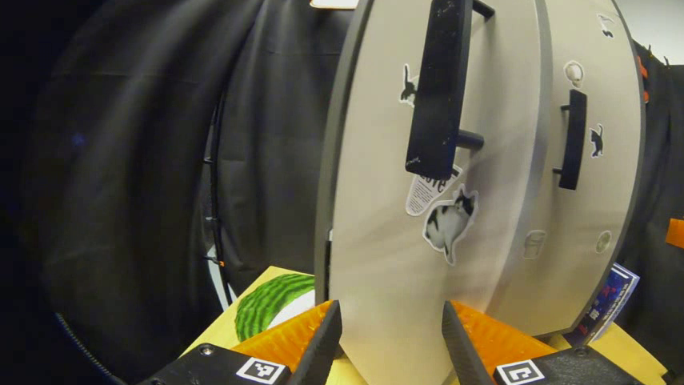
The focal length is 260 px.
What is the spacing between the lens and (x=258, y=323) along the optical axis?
0.385m

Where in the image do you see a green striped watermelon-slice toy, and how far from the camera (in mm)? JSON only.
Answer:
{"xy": [269, 298], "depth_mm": 429}

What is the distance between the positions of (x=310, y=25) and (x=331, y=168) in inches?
22.93

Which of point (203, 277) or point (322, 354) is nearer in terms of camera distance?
point (322, 354)

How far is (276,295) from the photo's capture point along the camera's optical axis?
44.0 cm

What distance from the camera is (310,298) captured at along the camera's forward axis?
18.04 inches

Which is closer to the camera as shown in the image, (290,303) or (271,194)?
(290,303)

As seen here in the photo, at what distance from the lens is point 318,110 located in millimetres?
655

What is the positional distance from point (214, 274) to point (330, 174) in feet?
2.140

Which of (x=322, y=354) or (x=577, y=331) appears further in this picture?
(x=577, y=331)

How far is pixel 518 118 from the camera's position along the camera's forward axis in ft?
0.319

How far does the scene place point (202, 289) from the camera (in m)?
0.649

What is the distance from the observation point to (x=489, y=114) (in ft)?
0.376

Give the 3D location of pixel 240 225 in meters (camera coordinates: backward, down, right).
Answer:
(-0.698, 0.104, -0.298)

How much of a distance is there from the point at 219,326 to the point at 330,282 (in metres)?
0.326

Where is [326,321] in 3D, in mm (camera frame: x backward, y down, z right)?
(-120, 76, -12)

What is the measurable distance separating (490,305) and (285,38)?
790 millimetres

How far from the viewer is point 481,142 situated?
11.8cm
